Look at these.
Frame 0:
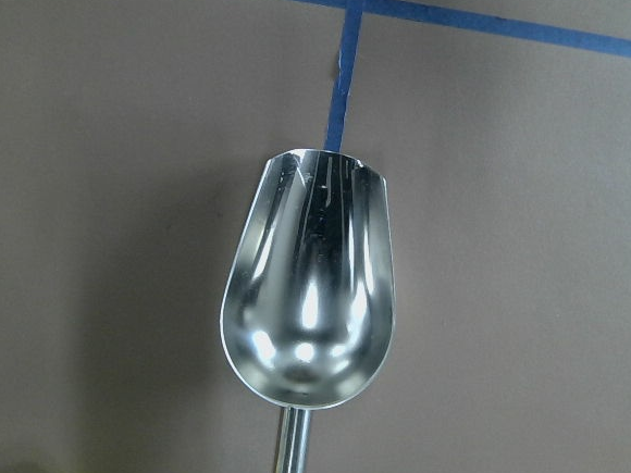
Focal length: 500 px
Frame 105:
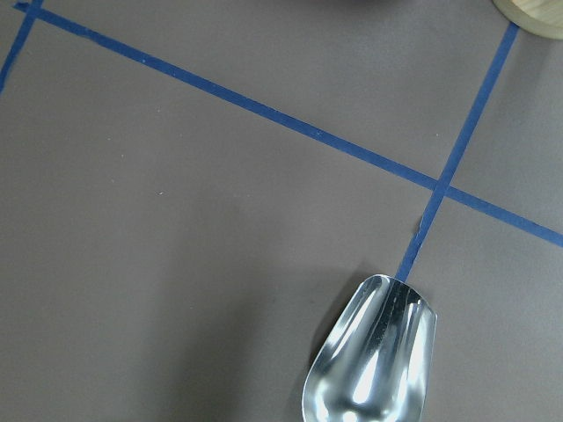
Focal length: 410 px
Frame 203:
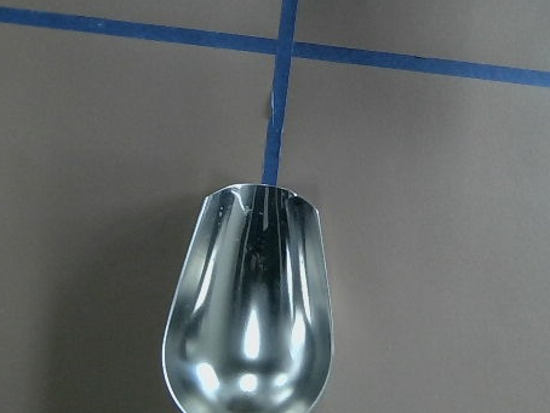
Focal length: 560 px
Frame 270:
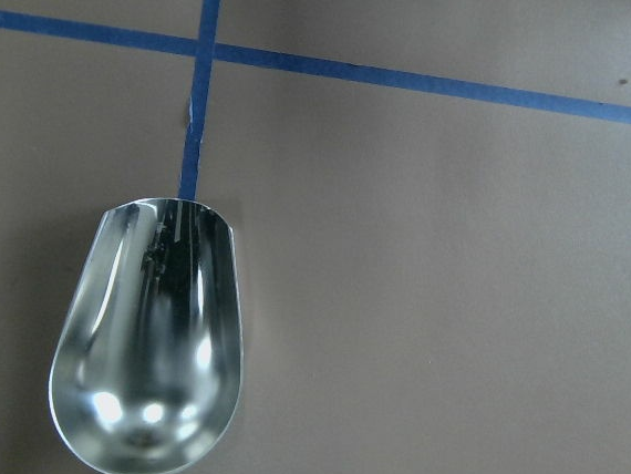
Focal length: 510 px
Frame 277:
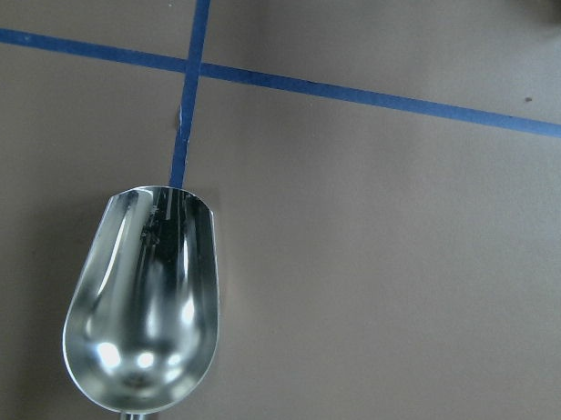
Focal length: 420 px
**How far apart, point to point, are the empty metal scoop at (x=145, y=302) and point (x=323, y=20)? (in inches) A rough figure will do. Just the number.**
9

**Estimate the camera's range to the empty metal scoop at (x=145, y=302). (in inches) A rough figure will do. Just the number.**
11

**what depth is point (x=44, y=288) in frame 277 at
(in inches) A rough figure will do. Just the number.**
12

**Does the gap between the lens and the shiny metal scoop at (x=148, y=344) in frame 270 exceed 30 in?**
Nope

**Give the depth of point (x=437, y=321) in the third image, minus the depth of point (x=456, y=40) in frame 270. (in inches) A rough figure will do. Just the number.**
2

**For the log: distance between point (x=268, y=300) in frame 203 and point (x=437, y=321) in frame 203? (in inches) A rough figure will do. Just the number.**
5

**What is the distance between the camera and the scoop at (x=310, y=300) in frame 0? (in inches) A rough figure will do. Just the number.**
11

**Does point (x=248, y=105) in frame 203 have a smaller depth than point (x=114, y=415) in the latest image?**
Nope

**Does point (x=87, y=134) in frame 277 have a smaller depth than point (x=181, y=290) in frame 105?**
Yep

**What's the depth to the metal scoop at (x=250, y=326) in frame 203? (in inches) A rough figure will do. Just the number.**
13

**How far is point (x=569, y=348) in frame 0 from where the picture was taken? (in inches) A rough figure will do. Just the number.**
13

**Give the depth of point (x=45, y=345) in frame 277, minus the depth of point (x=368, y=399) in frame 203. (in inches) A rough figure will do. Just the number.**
-2

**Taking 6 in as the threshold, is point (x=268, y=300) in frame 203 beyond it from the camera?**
Yep

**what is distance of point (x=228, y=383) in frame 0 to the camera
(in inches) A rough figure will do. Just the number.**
13

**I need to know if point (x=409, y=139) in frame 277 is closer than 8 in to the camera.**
Nope

